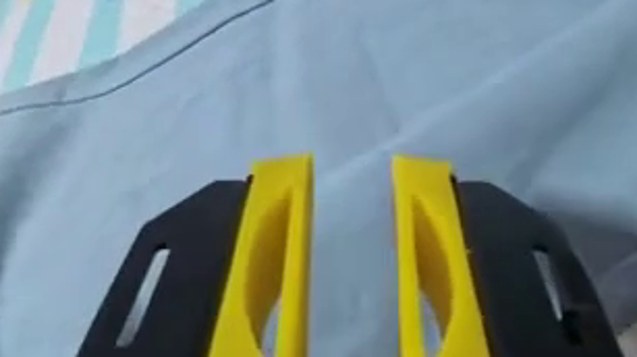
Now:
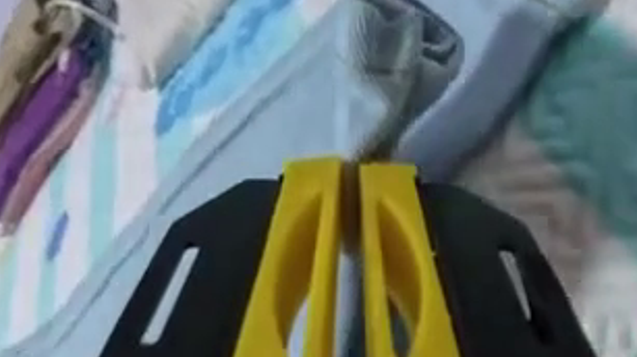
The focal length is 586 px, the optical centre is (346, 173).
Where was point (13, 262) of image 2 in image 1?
out of view
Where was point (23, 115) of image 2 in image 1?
out of view
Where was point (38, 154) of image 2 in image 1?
out of view
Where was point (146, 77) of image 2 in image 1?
out of view
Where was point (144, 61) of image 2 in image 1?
out of view
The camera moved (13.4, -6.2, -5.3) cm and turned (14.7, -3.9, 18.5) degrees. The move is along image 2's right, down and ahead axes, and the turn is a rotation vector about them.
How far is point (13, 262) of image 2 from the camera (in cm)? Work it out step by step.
Match in image 1: out of view, so can't triangulate
Depth ≈ 76.3 cm
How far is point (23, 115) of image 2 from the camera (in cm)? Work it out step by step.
Match in image 1: out of view, so can't triangulate
Depth ≈ 77.1 cm
